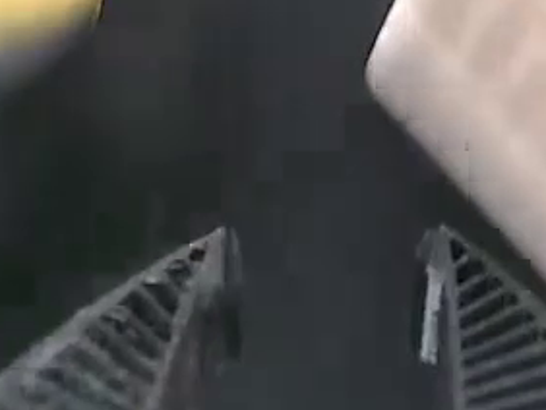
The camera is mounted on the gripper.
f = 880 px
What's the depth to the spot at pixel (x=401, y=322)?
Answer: 25.1 cm
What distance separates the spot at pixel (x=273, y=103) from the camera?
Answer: 25.5 cm
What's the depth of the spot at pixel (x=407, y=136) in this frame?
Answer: 25.5 cm
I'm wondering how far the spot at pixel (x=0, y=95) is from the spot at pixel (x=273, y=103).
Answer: 7.8 cm
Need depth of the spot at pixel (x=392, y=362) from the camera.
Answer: 24.9 cm
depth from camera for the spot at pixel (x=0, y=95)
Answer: 25.3 cm
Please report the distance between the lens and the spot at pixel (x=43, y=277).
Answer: 24.9 cm
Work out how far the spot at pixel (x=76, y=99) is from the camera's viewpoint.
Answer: 25.4 cm
